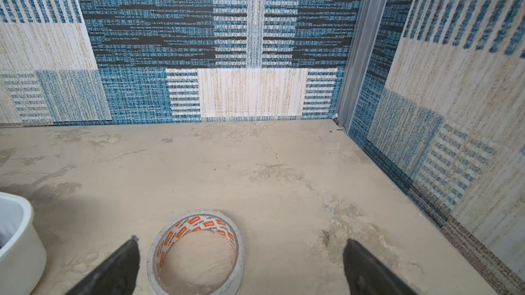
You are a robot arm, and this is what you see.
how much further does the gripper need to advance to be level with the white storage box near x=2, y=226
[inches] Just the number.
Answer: 3.5
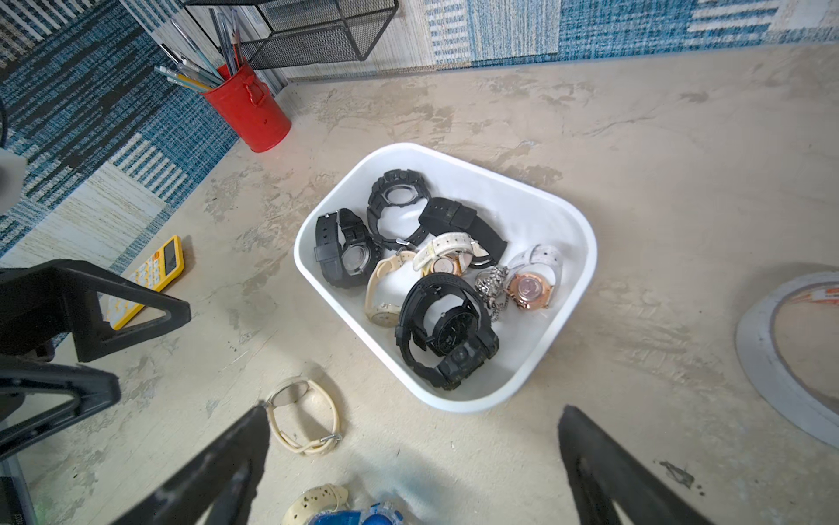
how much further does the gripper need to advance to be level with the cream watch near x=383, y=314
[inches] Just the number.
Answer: 6.3
